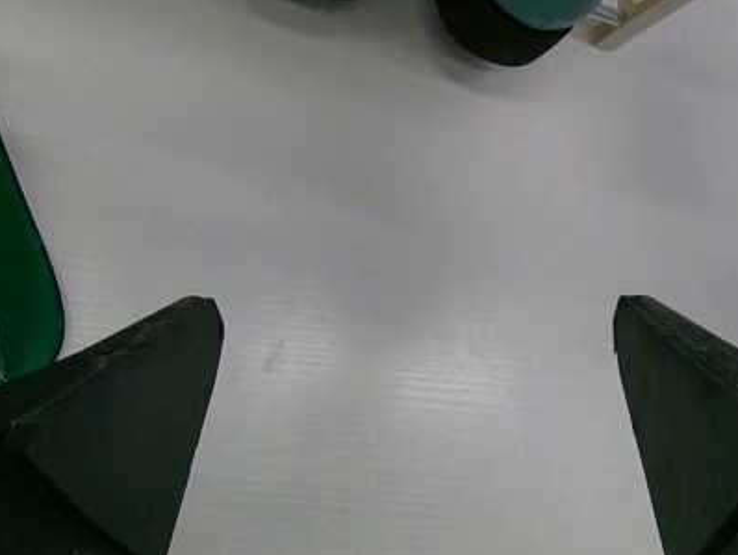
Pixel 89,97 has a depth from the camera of 0.327 metres.
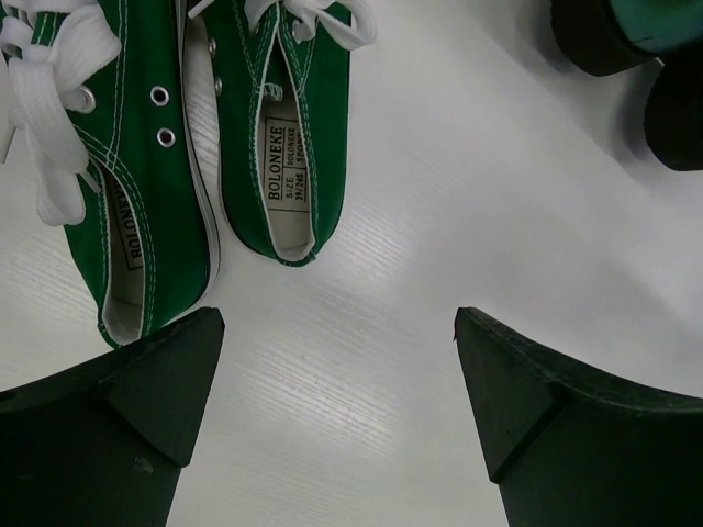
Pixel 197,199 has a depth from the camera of 0.210 metres.
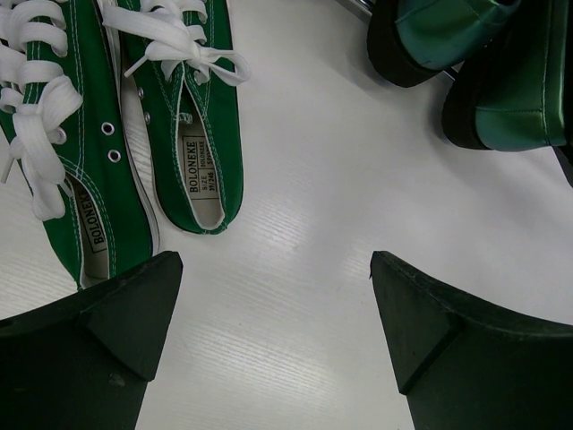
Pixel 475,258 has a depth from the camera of 0.416 metres.
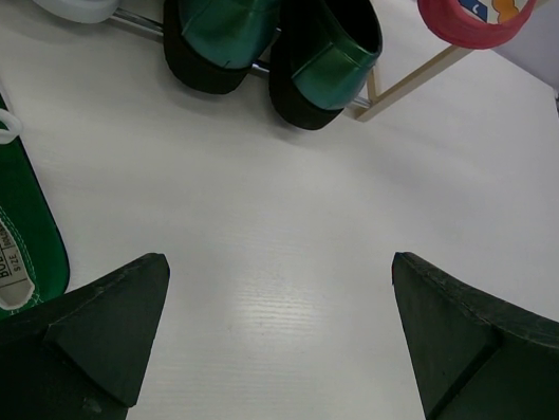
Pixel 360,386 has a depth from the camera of 0.405 metres.
